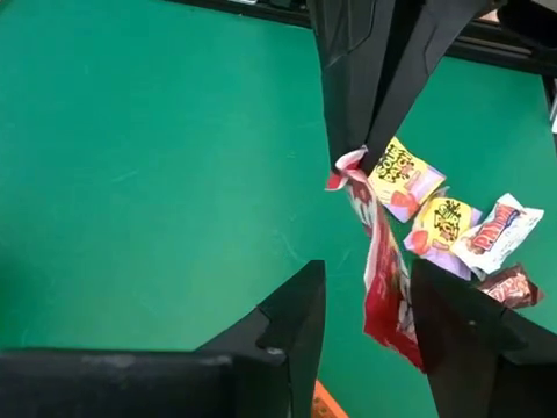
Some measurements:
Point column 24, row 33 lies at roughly 495 millimeters from the camera.
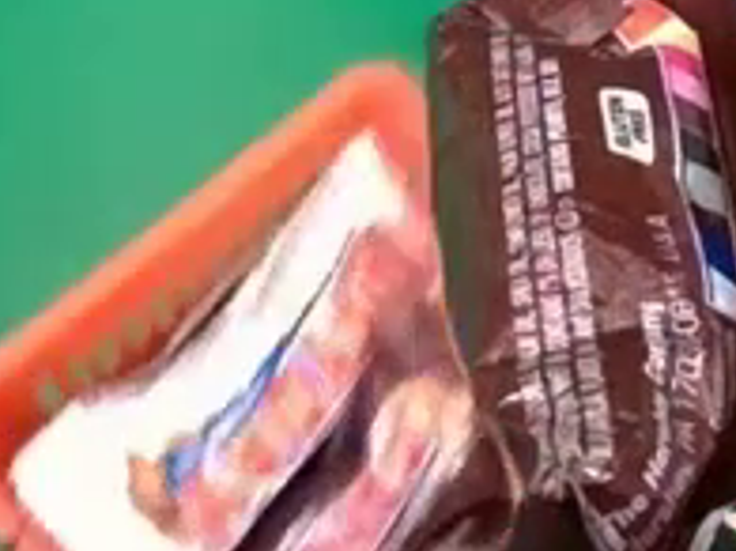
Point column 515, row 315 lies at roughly 102 millimeters from the camera.
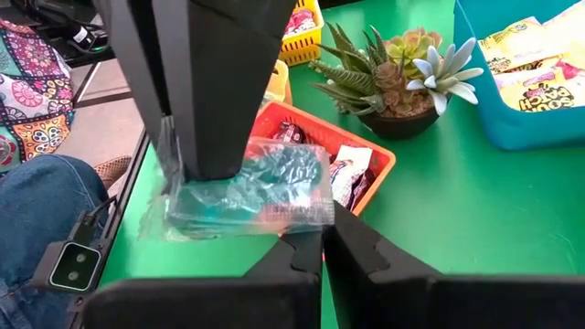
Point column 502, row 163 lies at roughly 282 millimeters from the camera.
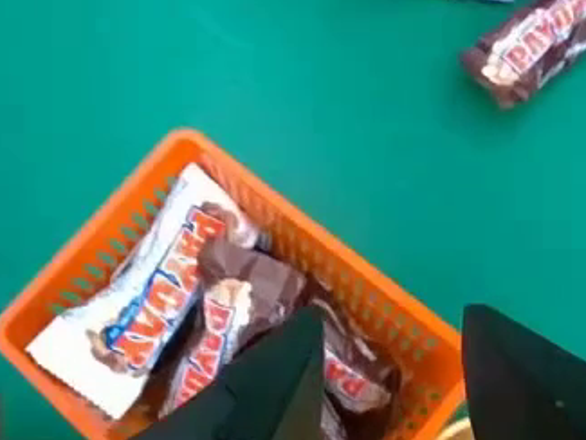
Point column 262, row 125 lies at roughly 305 millimeters from the camera.
